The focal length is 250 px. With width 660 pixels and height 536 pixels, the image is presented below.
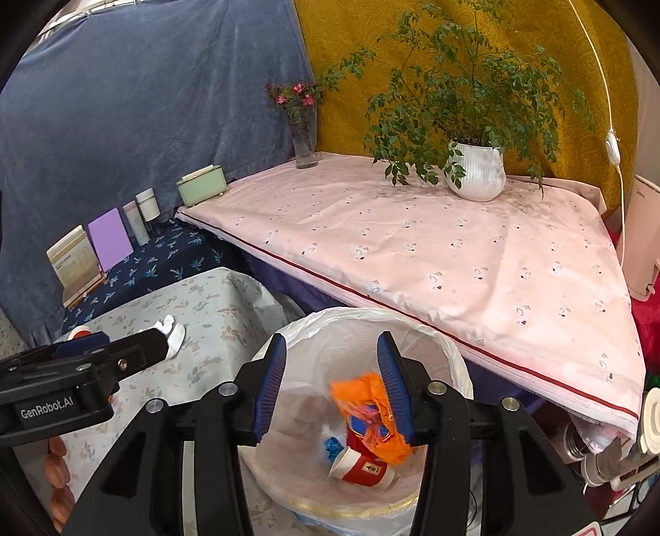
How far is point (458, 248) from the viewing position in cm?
37.5

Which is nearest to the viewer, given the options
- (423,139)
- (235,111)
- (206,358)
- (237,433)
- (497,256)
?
(237,433)

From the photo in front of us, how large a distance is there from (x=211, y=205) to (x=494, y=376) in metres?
0.904

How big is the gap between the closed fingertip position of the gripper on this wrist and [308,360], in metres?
0.226

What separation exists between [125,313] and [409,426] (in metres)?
0.597

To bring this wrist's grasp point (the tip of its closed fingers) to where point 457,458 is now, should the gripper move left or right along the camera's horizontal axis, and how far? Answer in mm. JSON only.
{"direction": "right", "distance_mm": 31}

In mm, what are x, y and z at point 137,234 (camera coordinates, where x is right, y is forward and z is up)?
(-810, 831, 178)

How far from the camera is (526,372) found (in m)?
0.194

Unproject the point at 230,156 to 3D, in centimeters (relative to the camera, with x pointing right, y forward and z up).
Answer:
(-45.7, 100.3, 54.6)

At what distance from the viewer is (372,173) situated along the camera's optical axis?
31.29 inches

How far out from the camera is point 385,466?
0.261m

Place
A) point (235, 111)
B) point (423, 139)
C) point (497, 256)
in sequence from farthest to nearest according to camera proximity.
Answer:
point (235, 111), point (423, 139), point (497, 256)

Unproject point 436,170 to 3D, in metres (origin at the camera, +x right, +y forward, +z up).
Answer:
(0.243, 0.524, 0.248)

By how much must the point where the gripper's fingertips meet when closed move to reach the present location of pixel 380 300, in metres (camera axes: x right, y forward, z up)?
(0.060, 0.190, 0.007)

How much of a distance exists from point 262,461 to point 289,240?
1.155ft

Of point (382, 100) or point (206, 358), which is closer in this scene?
point (206, 358)

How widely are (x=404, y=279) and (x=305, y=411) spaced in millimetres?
243

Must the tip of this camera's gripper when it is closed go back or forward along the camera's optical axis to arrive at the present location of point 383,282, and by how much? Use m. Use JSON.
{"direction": "forward", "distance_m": 0.198}

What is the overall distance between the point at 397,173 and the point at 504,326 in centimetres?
43.3

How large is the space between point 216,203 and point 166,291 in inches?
18.04

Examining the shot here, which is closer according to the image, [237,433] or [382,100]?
[237,433]

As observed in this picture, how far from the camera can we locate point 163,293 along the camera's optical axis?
1.514 ft

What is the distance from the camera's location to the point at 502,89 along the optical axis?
1.260ft

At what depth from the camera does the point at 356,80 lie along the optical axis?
2.474 feet

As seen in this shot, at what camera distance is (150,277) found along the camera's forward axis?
646 mm

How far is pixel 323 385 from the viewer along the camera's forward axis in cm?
36.9

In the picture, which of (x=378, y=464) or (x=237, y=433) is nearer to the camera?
(x=237, y=433)
